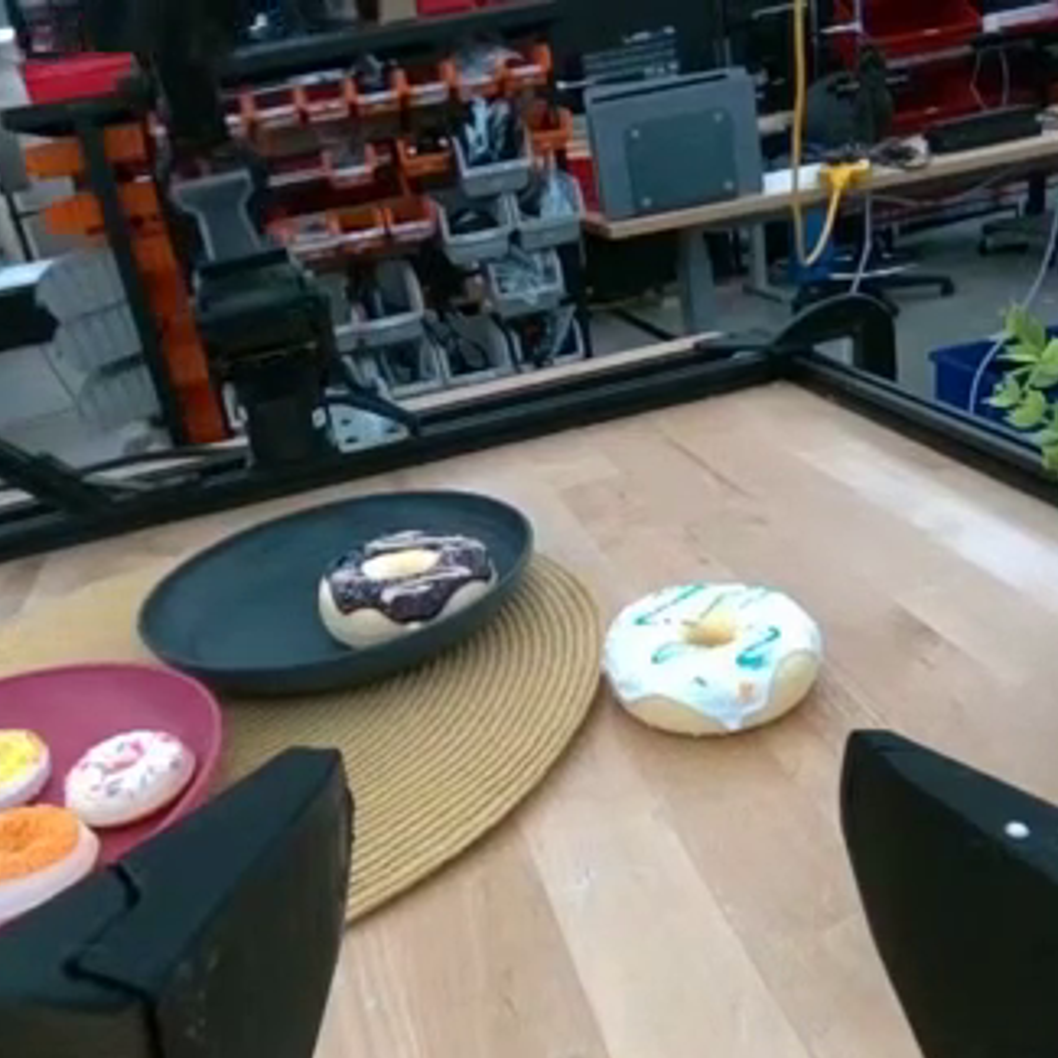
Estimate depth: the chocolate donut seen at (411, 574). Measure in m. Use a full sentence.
The chocolate donut seen at (411, 574) is at a depth of 0.469 m.
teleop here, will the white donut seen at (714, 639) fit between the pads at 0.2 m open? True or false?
True
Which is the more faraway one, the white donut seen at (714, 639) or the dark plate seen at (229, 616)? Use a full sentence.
Of the pair the white donut seen at (714, 639) and the dark plate seen at (229, 616), the one farther out is the dark plate.
